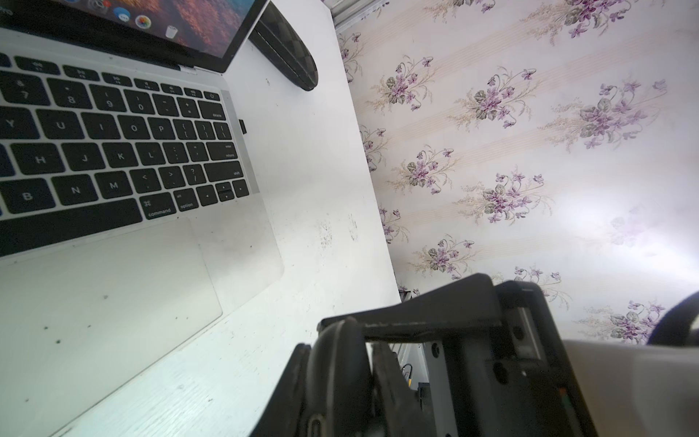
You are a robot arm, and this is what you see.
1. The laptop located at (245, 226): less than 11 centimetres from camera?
Nope
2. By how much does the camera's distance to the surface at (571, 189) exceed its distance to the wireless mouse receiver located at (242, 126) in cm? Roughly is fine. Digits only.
28
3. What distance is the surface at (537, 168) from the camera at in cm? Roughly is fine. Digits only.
57
